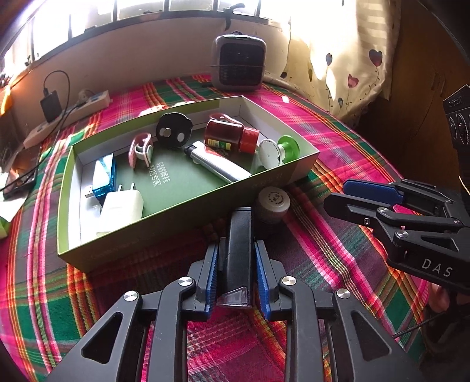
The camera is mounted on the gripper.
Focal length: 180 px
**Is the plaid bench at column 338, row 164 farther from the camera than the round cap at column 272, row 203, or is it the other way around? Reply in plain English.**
When the plaid bench at column 338, row 164 and the round cap at column 272, row 203 are compared by camera distance, the farther is the plaid bench.

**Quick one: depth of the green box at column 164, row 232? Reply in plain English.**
Along the camera's viewing axis, the green box at column 164, row 232 is 0.12 metres out.

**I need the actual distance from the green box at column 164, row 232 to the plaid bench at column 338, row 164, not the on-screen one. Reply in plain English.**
The distance from the green box at column 164, row 232 to the plaid bench at column 338, row 164 is 0.22 metres.

